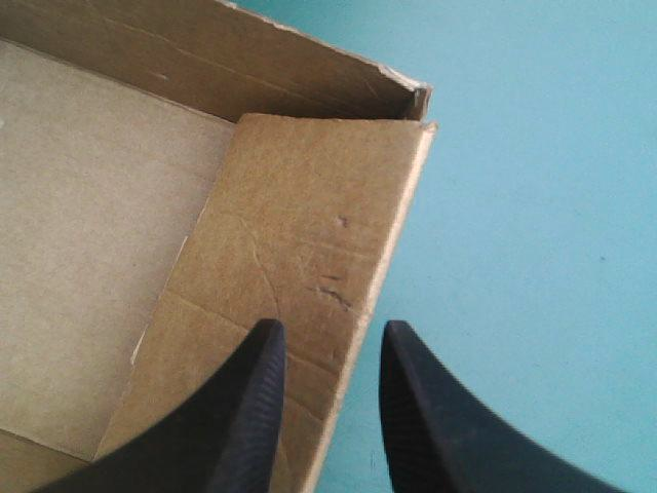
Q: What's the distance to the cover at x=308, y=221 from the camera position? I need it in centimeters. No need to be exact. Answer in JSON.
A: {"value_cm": 16}
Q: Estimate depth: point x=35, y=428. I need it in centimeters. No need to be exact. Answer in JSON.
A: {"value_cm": 23}
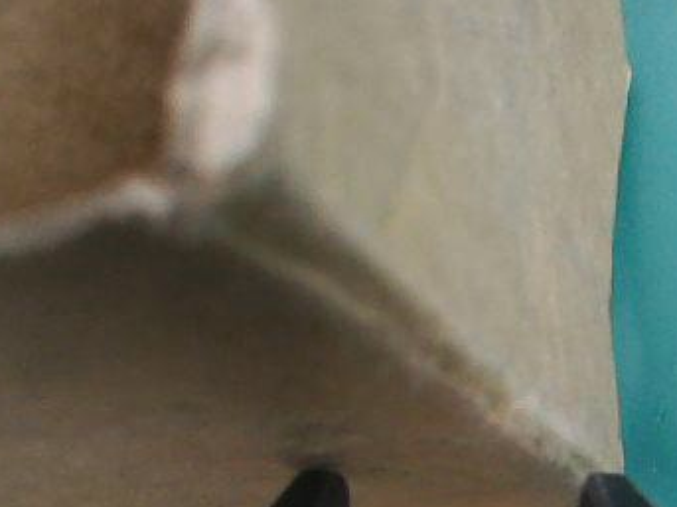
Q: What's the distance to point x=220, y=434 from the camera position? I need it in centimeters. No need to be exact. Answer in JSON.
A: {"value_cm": 11}
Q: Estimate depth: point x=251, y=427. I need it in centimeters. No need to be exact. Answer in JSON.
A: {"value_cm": 11}
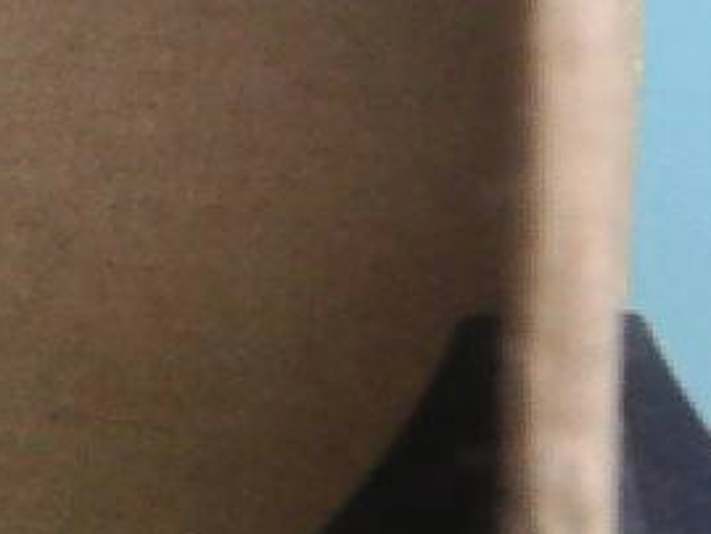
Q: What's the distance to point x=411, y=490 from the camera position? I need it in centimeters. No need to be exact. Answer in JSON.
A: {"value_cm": 9}
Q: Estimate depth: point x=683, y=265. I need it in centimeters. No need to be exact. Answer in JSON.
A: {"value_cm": 34}
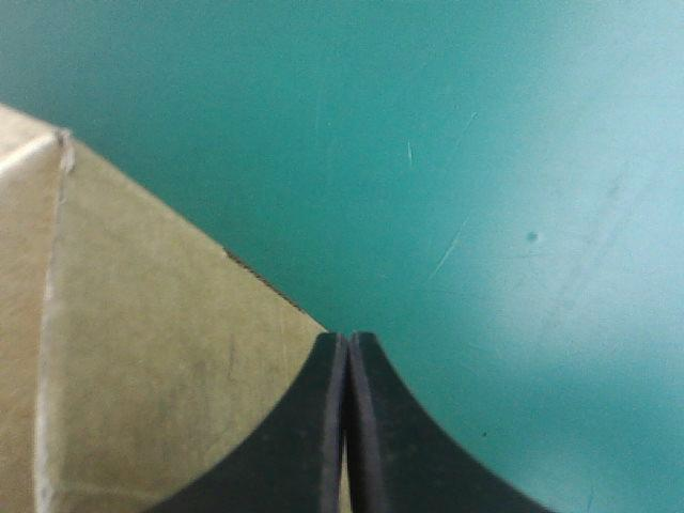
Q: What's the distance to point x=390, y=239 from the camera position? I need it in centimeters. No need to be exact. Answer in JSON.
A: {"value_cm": 26}
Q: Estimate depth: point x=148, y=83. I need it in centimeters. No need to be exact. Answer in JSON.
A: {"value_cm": 38}
